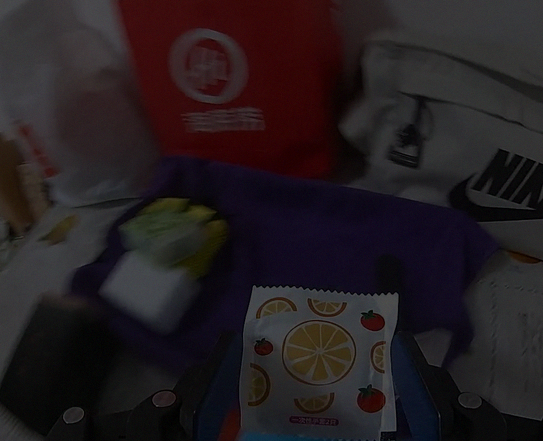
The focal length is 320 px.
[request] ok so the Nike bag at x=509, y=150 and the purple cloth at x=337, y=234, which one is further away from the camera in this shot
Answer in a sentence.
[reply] Looking at the Nike bag at x=509, y=150 and the purple cloth at x=337, y=234, the one further back is the purple cloth.
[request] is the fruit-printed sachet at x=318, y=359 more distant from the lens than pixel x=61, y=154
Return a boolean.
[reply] false
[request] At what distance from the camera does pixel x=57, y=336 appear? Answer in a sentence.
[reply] As far as I can tell, pixel x=57, y=336 is 7.9 in from the camera.
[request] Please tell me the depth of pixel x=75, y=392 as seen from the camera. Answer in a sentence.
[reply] The range from the camera to pixel x=75, y=392 is 7.6 in.
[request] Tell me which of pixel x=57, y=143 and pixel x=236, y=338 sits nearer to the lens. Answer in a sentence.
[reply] Depth-wise, of pixel x=57, y=143 and pixel x=236, y=338, the nearer is pixel x=236, y=338.
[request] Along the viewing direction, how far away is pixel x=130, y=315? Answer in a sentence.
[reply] The estimated depth of pixel x=130, y=315 from the camera is 9.6 in.
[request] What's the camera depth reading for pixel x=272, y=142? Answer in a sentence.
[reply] The depth of pixel x=272, y=142 is 13.5 in.
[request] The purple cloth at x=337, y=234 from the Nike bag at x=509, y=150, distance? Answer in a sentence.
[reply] The purple cloth at x=337, y=234 and the Nike bag at x=509, y=150 sit about 7.0 in from each other.
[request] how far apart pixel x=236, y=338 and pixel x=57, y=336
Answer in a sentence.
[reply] In the real scene, pixel x=236, y=338 and pixel x=57, y=336 are separated by 7.4 in, point to point.
